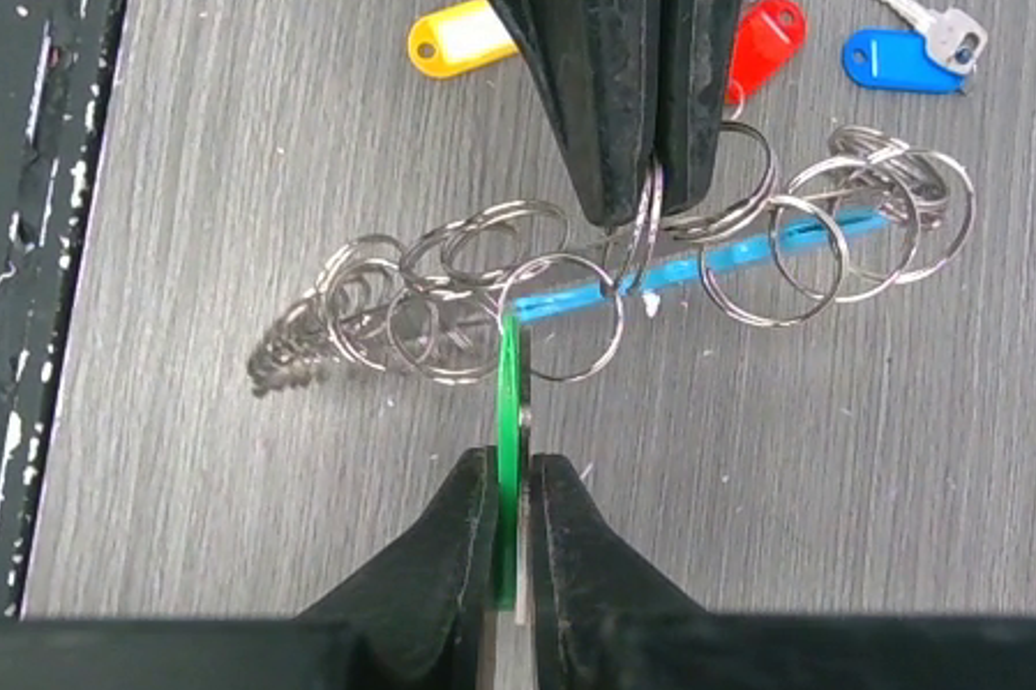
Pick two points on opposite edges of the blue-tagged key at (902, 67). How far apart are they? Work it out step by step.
Physical size ≈ 2.3 cm
Endpoints: (901, 91), (906, 31)
Size in pixels = √((906 − 901)² + (91 − 31)²) = 60 px
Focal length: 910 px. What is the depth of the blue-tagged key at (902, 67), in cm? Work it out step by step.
Distance from the camera = focal length × physical size ÷ size in pixels = 910 × 2.3 ÷ 60 = 34.9 cm
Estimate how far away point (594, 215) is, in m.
0.135
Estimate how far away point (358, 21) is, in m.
0.311
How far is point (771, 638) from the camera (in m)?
0.034
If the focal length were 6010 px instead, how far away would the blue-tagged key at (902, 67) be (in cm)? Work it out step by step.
Distance from the camera = focal length × physical size ÷ size in pixels = 6010 × 2.3 ÷ 60 = 230.4 cm
